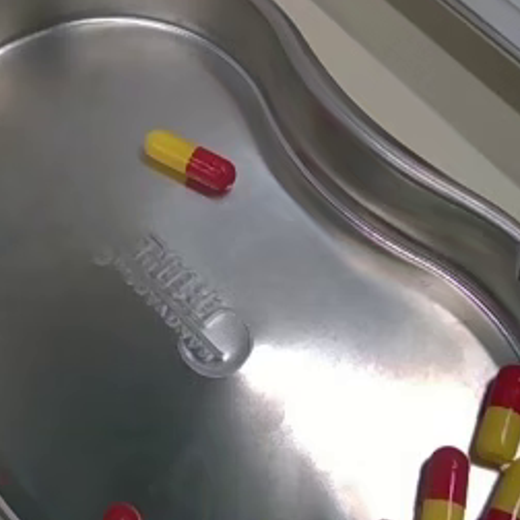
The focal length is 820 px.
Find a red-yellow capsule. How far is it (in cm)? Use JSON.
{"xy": [172, 151], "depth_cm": 19.0}
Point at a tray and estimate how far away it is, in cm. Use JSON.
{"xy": [355, 275], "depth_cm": 17.3}
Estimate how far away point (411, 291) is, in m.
0.172
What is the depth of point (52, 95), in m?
0.202
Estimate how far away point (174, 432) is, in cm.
15.9
